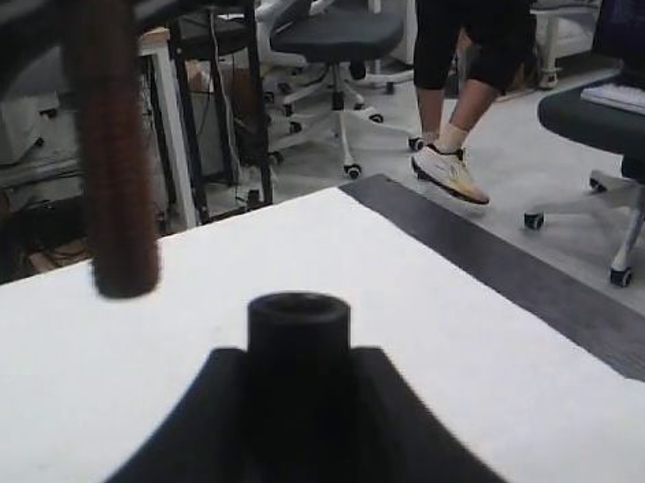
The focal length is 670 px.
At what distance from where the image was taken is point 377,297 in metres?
0.622

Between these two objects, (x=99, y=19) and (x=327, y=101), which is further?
(x=327, y=101)

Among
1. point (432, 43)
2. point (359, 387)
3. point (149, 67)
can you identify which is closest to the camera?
point (359, 387)

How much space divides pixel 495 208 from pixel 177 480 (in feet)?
7.533

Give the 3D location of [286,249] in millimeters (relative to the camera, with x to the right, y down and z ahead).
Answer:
(-38, 9, 710)

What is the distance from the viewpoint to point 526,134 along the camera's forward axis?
9.314ft

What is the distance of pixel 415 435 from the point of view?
0.289 ft

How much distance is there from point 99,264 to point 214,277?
0.589m

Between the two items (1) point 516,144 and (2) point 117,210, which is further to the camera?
(1) point 516,144

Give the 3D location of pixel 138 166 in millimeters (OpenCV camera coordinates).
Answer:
(-24, -10, 88)

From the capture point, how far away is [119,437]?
48.9cm

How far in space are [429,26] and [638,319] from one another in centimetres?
178.8

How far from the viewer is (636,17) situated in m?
1.880

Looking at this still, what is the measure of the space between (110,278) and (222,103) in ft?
7.873

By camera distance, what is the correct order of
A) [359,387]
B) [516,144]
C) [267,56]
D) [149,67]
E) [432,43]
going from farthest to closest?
[516,144], [267,56], [432,43], [149,67], [359,387]

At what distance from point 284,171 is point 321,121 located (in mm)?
377

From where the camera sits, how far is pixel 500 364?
53.4 centimetres

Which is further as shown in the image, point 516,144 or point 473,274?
point 516,144

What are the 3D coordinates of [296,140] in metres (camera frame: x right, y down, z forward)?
(-0.112, -0.437, 2.869)

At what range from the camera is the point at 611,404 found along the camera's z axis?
0.491 metres

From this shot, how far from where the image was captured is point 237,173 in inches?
104.03

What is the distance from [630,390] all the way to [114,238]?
0.495 meters

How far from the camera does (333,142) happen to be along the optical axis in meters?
2.916
